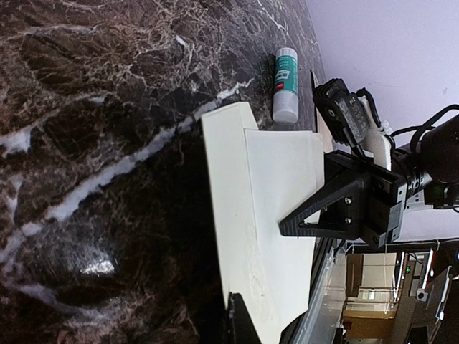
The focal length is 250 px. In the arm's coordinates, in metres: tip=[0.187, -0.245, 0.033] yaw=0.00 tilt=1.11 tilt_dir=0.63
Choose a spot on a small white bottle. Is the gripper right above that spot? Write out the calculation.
Small white bottle: pixel (285, 79)
Going straight down, the gripper lands at: (183, 292)
Offset right in the picture ≈ 0.119 m
Offset up in the picture ≈ 0.157 m
Picture right, in the arm's axes = (cos(yaw), sin(yaw)) = (cos(0.00), sin(0.00)) = (1.000, 0.000)
Picture up, in the arm's axes = (-sin(yaw), cos(yaw)) = (0.000, 1.000)
Move = offset right * picture right + offset up * picture up = 0.119 * (1.000, 0.000) + 0.157 * (0.000, 1.000) = (0.119, 0.157) m
Goal = tip + move = (0.187, -0.245) + (0.119, 0.157) = (0.306, -0.088) m
Length of the move = sqrt(0.119^2 + 0.157^2) = 0.197 m
Lined up (within 0.02 m)? 0.197 >= 0.02, so no
